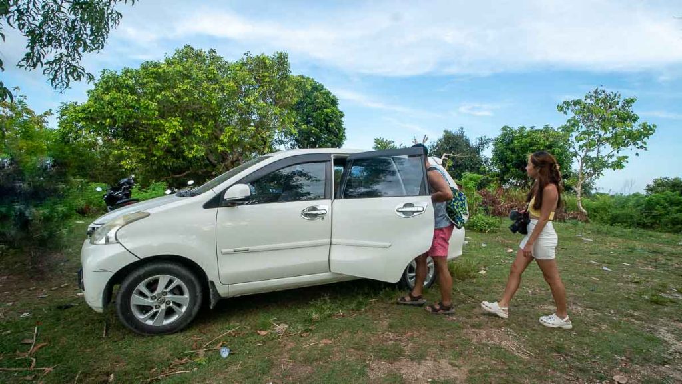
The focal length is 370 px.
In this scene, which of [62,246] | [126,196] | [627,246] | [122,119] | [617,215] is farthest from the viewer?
[122,119]

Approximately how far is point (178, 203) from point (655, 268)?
7.73 metres

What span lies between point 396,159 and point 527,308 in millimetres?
2220

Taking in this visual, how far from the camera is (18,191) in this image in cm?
472

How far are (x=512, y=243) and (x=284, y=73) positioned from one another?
53.0ft

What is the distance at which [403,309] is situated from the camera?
3986mm

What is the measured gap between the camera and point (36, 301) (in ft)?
14.2

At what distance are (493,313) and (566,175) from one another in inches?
717

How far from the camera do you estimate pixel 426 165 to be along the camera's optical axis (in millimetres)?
3883

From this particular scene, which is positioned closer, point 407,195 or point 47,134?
point 407,195

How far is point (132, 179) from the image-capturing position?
654 centimetres

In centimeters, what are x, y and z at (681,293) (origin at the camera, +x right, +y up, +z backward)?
(460, -137, -499)

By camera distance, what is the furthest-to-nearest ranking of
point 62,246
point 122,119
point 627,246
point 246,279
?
point 122,119, point 627,246, point 62,246, point 246,279

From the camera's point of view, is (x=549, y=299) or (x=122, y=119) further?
(x=122, y=119)

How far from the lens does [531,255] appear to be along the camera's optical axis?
356 centimetres

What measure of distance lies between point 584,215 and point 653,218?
1.97 m

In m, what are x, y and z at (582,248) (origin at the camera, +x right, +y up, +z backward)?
(5.27, -1.23, -8.05)

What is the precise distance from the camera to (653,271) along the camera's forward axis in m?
6.18

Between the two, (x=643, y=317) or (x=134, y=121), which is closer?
(x=643, y=317)

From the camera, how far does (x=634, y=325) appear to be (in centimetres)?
375

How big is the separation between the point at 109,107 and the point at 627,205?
67.7 feet

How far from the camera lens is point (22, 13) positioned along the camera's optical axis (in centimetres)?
399

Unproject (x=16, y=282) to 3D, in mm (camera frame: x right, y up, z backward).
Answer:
(-4391, -1223, -5000)
